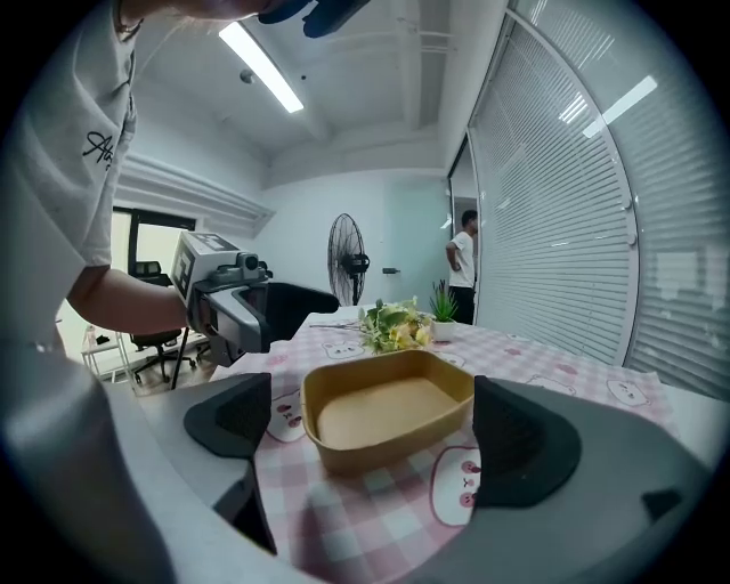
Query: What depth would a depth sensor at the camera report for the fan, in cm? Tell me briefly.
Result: In camera coordinates, the fan has a depth of 139.2 centimeters.
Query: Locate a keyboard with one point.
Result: The camera can't see the keyboard from here.
